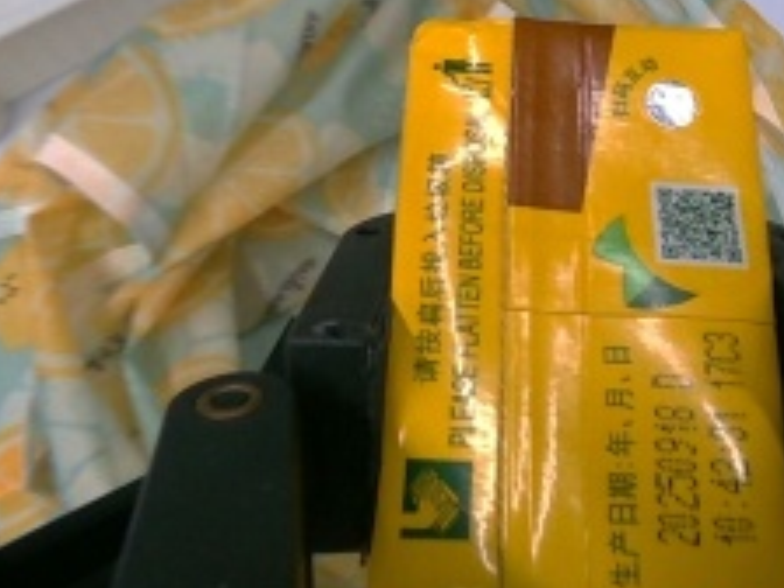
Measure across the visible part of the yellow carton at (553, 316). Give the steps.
Physical size ≈ 3.7 cm
Endpoints: (397, 314), (772, 319)
Size in the image = √((772 - 397)² + (319 - 314)²) = 375 px
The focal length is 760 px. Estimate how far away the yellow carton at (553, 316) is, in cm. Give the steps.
Depth = focal length × physical size / size in the image = 760 × 3.7 / 375 = 7.5 cm
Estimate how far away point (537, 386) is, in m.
0.072
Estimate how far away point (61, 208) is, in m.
0.176
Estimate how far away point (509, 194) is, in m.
0.078
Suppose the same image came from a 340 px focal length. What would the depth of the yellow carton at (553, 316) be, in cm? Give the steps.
Depth = focal length × physical size / size in the image = 340 × 3.7 / 375 = 3.4 cm
